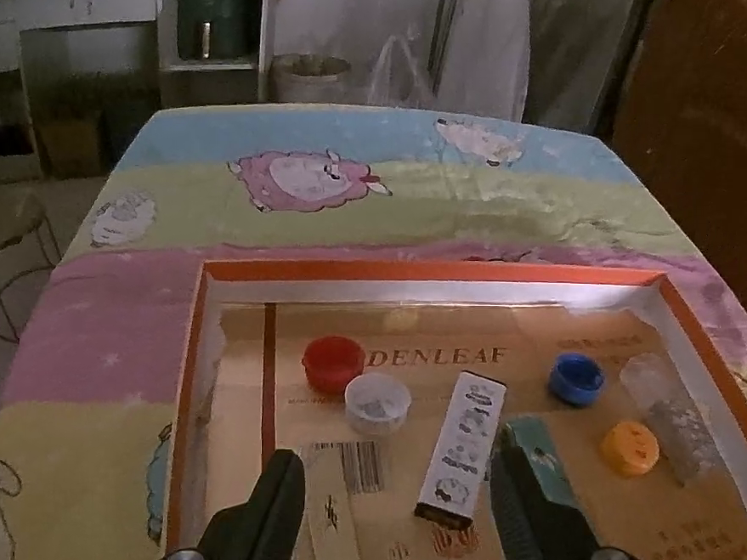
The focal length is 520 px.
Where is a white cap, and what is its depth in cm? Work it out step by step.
Location: (378, 403)
Edges: (344, 403), (411, 403)
Apparent span = 411 − 344 = 67 px
Actual span ≈ 3.1 cm
Depth = focal length × actual span ÷ apparent span = 520 × 3.1 ÷ 67 = 24.1 cm
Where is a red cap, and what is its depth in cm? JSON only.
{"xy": [333, 363], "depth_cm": 25.7}
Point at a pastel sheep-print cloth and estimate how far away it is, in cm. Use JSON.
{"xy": [374, 210], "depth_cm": 38.9}
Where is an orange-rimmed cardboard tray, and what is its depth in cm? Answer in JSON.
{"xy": [521, 342], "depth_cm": 30.2}
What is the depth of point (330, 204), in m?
0.388
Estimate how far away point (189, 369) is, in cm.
22.8
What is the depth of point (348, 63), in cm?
181.8
